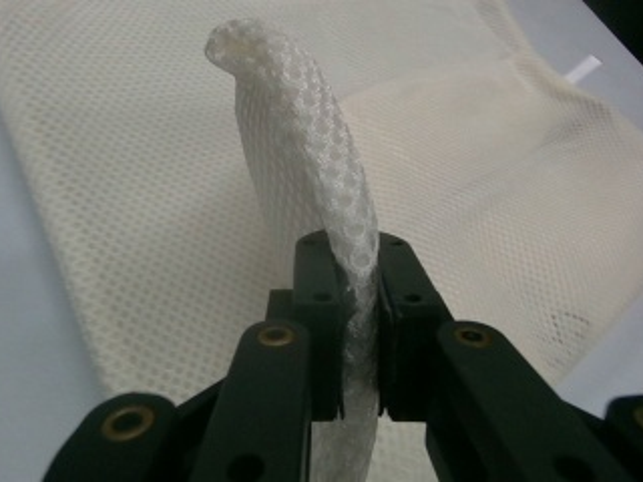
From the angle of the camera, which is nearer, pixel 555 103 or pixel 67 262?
pixel 67 262

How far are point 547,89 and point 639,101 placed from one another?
0.176 metres

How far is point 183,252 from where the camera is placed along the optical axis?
7.03 inches

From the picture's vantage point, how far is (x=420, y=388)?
0.081 meters

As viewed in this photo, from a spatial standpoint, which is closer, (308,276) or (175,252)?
(308,276)

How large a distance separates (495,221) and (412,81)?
0.111 metres

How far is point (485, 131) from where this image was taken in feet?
0.999

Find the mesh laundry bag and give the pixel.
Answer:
(324, 189)

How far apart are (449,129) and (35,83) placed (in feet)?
0.766

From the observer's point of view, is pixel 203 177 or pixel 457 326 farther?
pixel 203 177

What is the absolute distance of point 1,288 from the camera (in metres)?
0.151

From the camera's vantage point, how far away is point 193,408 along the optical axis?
65mm

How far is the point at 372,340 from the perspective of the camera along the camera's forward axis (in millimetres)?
92

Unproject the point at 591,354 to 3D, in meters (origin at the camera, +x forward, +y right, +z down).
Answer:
(0.261, 0.159, 0.067)

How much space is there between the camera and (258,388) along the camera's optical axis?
0.196ft

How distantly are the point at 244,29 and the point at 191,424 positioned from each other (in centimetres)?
8.7

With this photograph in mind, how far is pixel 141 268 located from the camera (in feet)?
0.554

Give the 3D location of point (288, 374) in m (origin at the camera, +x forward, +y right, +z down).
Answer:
(0.063, -0.005, 0.019)
